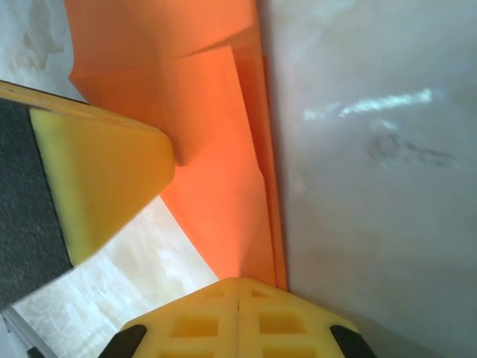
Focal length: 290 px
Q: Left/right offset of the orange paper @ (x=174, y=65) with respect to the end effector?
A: That's 0.7 inches left.
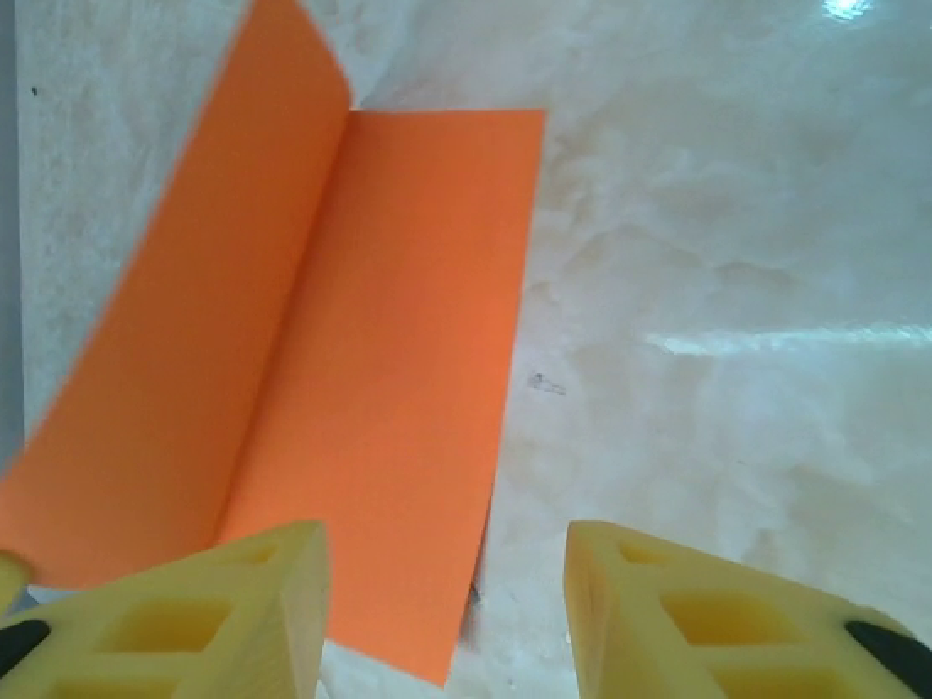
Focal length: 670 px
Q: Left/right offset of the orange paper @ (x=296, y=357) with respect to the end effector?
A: That's 2.3 inches left.
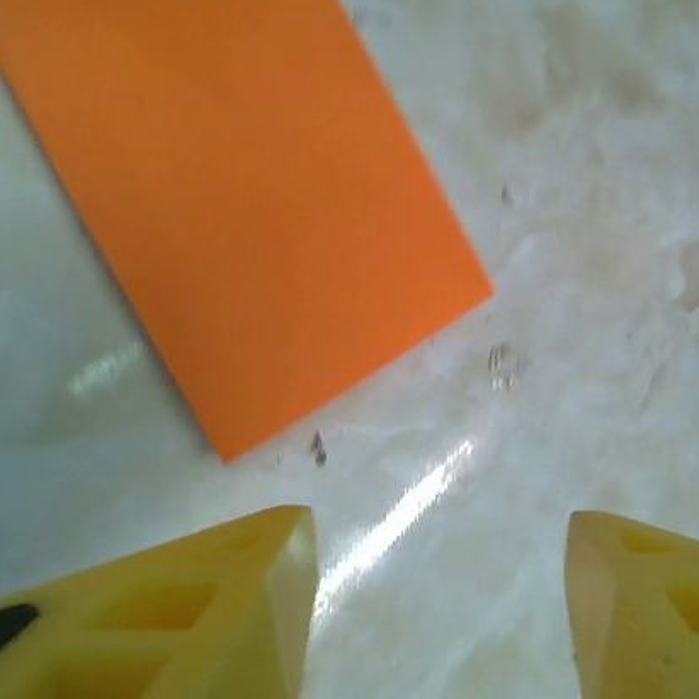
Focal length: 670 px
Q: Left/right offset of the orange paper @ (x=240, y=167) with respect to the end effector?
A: That's 2.1 inches left.
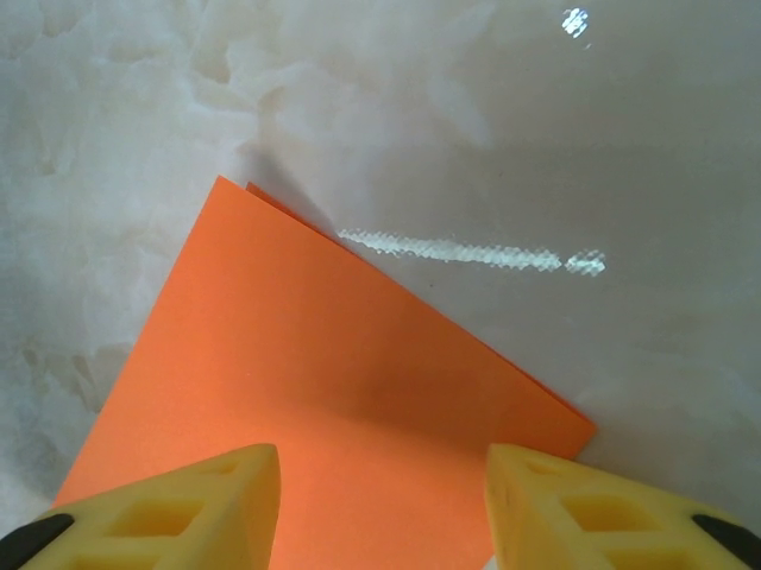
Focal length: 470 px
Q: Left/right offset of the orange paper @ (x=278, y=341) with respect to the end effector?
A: That's 1.0 inches left.
